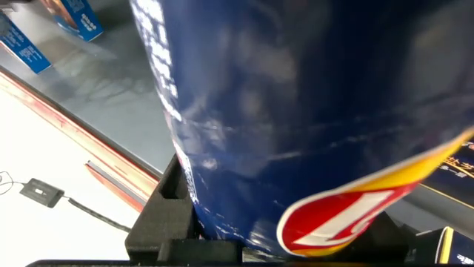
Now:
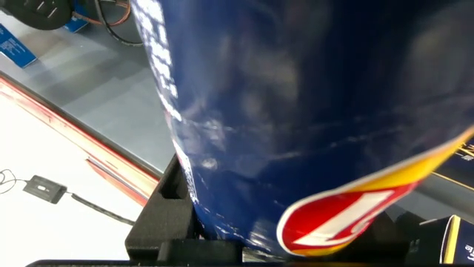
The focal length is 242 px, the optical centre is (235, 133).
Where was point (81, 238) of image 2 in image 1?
[76, 243]
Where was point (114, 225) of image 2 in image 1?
[110, 230]
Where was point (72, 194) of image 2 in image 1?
[69, 199]
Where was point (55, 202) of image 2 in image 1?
[52, 206]
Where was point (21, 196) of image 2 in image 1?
[18, 198]
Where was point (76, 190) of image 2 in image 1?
[73, 194]
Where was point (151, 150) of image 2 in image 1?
[161, 157]
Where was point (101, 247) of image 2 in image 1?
[96, 253]
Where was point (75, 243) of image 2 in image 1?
[70, 249]
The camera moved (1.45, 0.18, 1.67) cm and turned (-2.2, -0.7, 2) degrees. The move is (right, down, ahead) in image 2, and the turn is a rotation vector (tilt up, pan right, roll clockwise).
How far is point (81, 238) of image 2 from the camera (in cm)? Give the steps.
In image 1: (76, 243)
Lens distortion: small
With the camera's turn undone = (76, 243) rotated by (2.2, 0.7, -2) degrees = (86, 236)
Parallax in x = 86 - 81 = 5 px, too small to triangulate
Depth by eye: about 112.5 cm
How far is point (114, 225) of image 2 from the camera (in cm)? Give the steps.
In image 1: (110, 230)
Lens distortion: small
With the camera's turn undone = (110, 230) rotated by (2.2, 0.7, -2) degrees = (119, 223)
Parallax in x = 119 - 114 = 5 px, too small to triangulate
Depth by eye: about 114.9 cm
